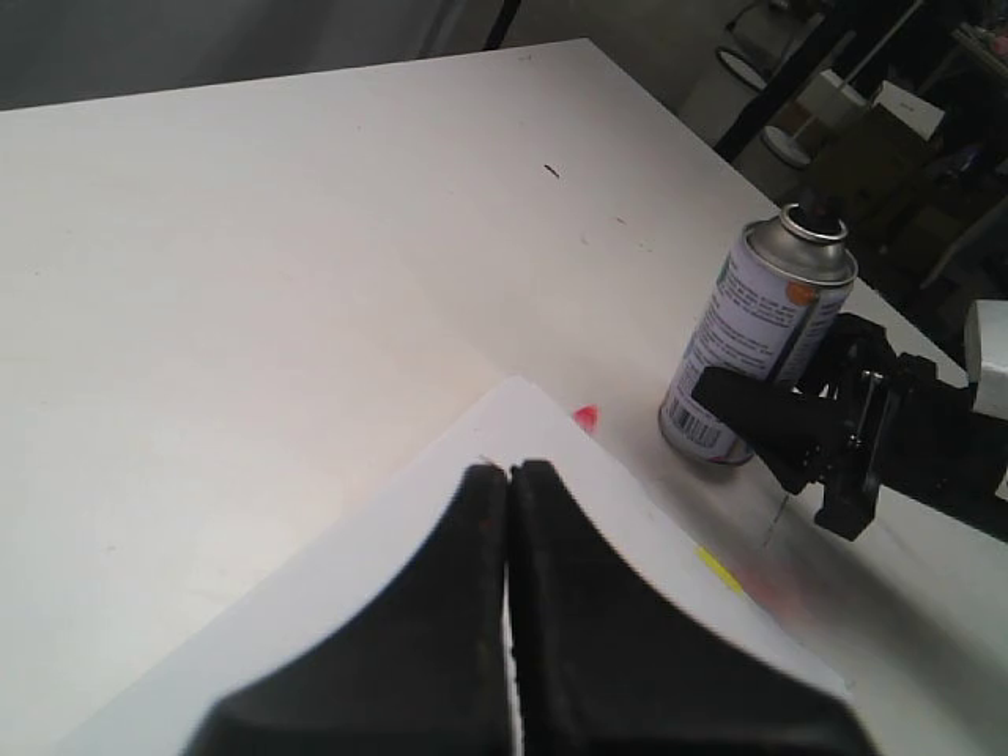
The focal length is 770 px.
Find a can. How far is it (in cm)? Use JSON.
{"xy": [756, 339], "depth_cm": 37.2}
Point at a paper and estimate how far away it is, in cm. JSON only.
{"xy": [282, 630], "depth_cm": 27.5}
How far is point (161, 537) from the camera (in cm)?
27.7
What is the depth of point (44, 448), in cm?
27.8
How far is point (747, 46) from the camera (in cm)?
324.8
